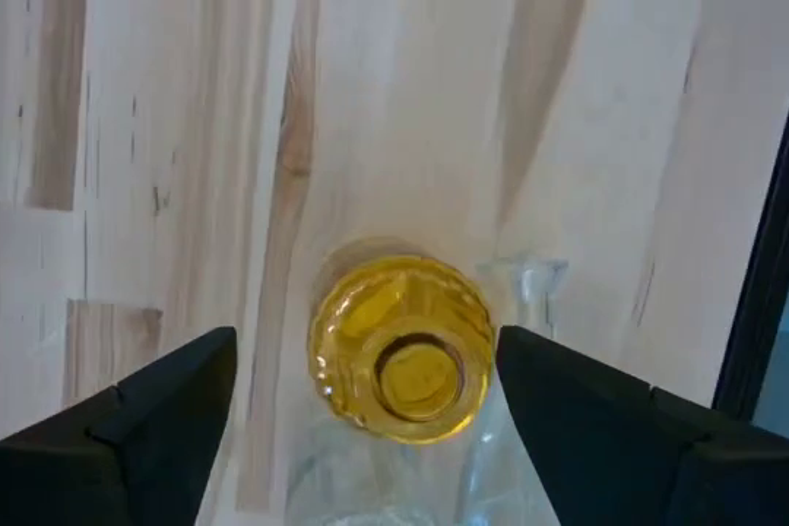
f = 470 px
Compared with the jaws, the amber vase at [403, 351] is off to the right.
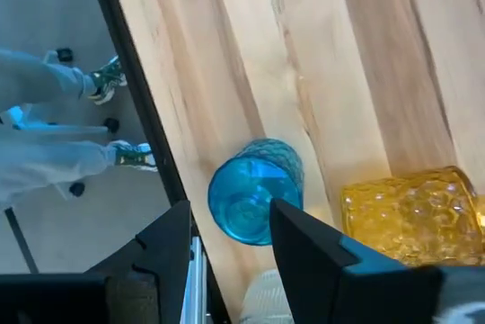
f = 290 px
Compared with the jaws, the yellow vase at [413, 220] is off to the right.
